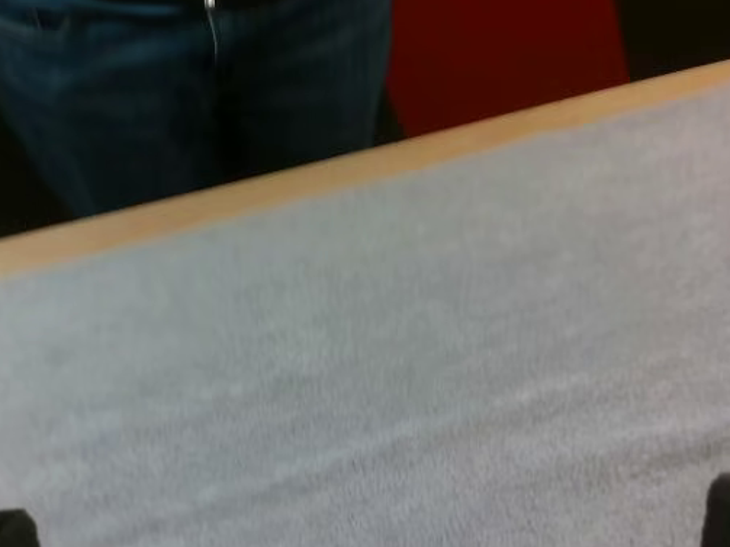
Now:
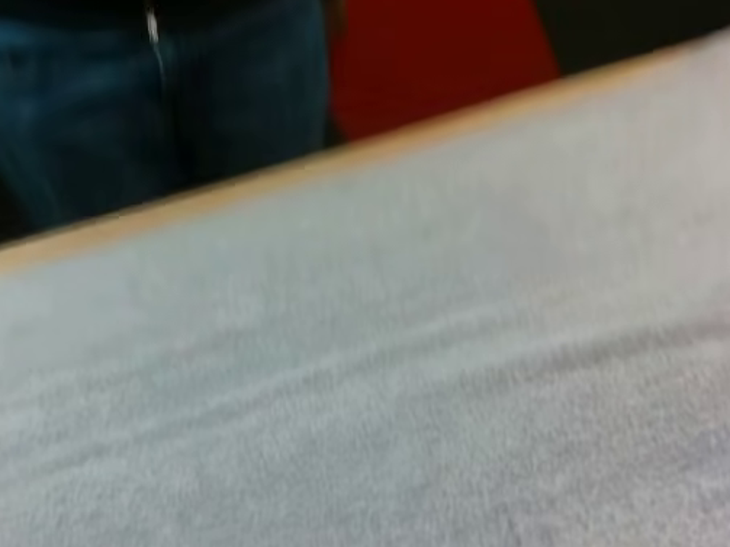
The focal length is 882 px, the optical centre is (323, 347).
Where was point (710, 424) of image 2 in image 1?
out of view
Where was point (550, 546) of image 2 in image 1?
out of view
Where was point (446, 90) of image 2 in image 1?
hidden
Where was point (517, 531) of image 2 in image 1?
out of view
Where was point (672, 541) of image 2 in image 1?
out of view
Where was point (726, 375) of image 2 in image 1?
out of view
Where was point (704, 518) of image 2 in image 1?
out of view
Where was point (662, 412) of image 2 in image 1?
out of view
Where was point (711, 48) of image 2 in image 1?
out of view
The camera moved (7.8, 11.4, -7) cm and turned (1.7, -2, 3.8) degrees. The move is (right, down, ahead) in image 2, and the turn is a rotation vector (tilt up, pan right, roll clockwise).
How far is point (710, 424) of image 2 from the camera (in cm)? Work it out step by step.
Same point in image 1: out of view, so can't triangulate
Depth by eye ~ 48.6 cm
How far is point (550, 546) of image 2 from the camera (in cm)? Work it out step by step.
Same point in image 1: out of view, so can't triangulate
Depth by eye ~ 43.9 cm
